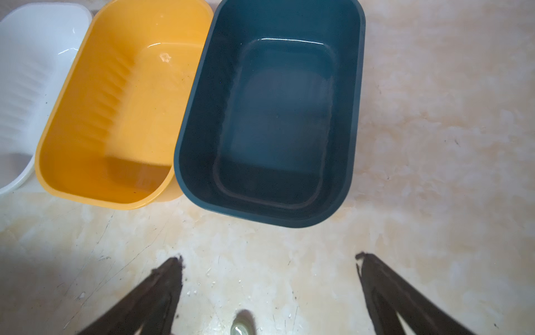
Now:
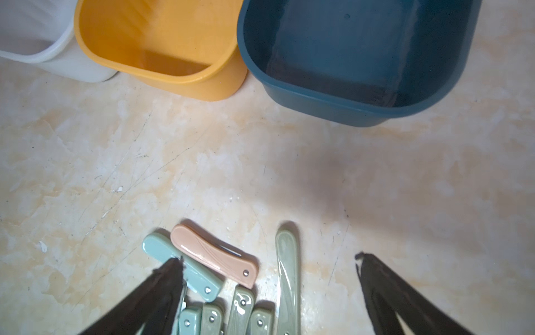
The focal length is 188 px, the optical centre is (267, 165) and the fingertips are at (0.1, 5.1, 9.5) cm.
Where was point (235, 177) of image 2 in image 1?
[192, 270]
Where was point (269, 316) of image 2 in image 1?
out of view
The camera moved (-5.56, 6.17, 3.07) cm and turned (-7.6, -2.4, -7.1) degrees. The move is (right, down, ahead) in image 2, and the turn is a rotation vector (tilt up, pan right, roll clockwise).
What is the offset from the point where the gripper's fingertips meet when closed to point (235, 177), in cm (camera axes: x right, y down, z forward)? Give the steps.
In image 1: (192, 270)
Lens distortion: small, but non-square pixels can throw off triangulation
Depth by eye ≈ 20.8 cm
Right of the camera = (x − centre x) × depth ÷ focal length = (235 − 267) × 20.8 ÷ 188 = -3.5 cm
Down from the camera = (y − centre y) × depth ÷ focal length = (177 − 165) × 20.8 ÷ 188 = 1.3 cm
From the fingertips = (right, down, depth) − fingertips = (-3.5, 1.3, 20.8) − (0.1, 5.1, 9.5) = (-3.6, -3.8, 11.3) cm
Would closing now pinch that exact spot? no
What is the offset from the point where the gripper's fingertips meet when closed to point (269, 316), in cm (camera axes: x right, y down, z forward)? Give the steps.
In image 1: out of view, so can't triangulate
Depth by eye ≈ 17.9 cm
Right of the camera ≈ 0.2 cm
Down from the camera ≈ 13.4 cm
From the fingertips = (right, down, depth) − fingertips = (0.2, 13.4, 17.9) − (0.1, 5.1, 9.5) = (0.1, 8.3, 8.4) cm
Would closing now pinch that exact spot? no
